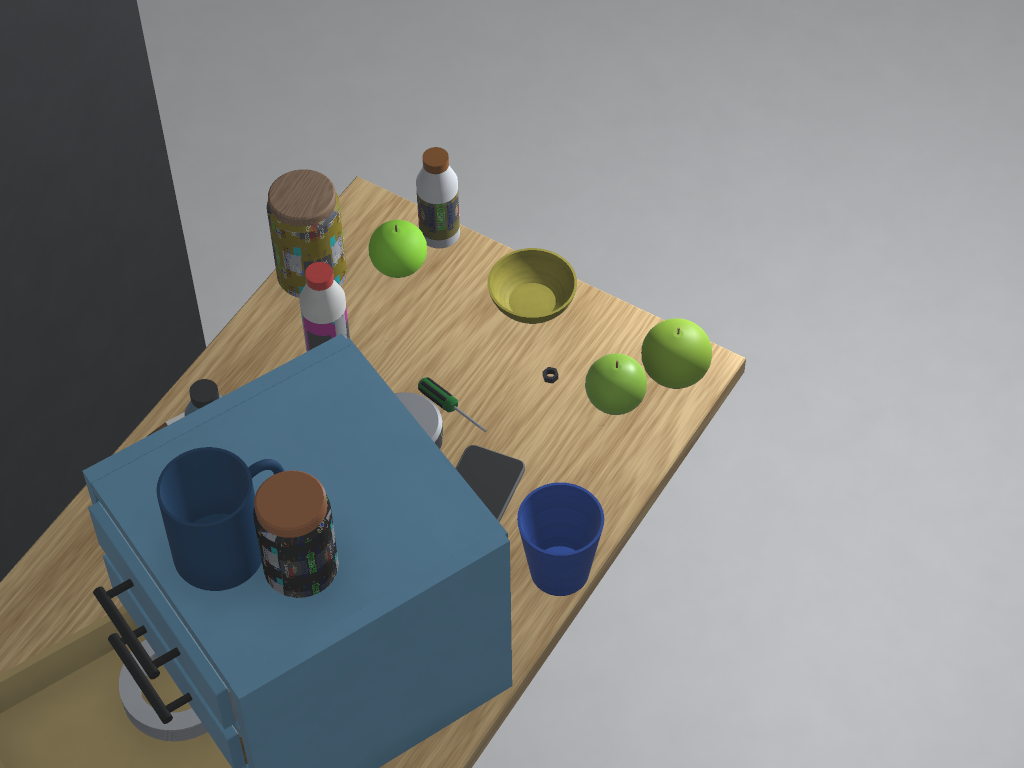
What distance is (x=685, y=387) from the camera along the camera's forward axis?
241.3 cm

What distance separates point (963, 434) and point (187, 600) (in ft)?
5.705

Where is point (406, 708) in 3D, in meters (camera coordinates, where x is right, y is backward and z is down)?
(-0.102, -2.101, 0.315)

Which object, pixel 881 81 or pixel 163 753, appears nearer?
pixel 163 753

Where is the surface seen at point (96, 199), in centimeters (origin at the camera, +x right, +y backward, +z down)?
(-52.8, -275.1, -23.4)

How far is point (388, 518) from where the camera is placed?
6.574 feet

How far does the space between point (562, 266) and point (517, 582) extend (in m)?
0.411

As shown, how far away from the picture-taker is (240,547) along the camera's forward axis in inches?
75.60

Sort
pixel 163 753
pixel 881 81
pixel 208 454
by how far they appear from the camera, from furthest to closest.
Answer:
pixel 881 81
pixel 163 753
pixel 208 454

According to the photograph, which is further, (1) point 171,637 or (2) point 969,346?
(2) point 969,346

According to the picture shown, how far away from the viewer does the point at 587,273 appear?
3.573 metres

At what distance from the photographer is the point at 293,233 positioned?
7.914ft

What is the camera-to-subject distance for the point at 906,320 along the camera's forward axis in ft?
11.511

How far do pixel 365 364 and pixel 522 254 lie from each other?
0.446 m

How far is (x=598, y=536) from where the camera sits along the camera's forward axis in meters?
2.196

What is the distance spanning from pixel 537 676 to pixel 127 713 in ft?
3.474

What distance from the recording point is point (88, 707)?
7.143ft
